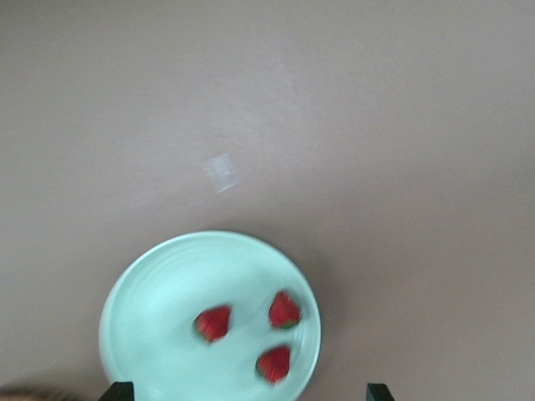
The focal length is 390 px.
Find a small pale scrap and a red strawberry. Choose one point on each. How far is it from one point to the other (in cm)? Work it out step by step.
Small pale scrap: at (219, 168), depth ≈ 35.7 cm
Red strawberry: at (271, 366), depth ≈ 36.6 cm
Gap in the image plane ≈ 18.9 cm
Depth gap = 36.6 − 35.7 = 0.9 cm
Straight-line distance = √(gap in the image plane² + depth gap²) = √(18.9² + 0.9²) = 18.9 cm
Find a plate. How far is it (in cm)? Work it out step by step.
Location: (197, 388)
Edge pixels: (99, 334), (320, 334)
Span in the image = 320 − 99 = 221 px
Real span ≈ 20.0 cm
Depth = focal length × real span ÷ span in the image = 390 × 20.0 ÷ 221 = 35.3 cm
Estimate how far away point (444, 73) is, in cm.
35.7
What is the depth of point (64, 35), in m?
0.33
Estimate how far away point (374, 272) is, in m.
0.39
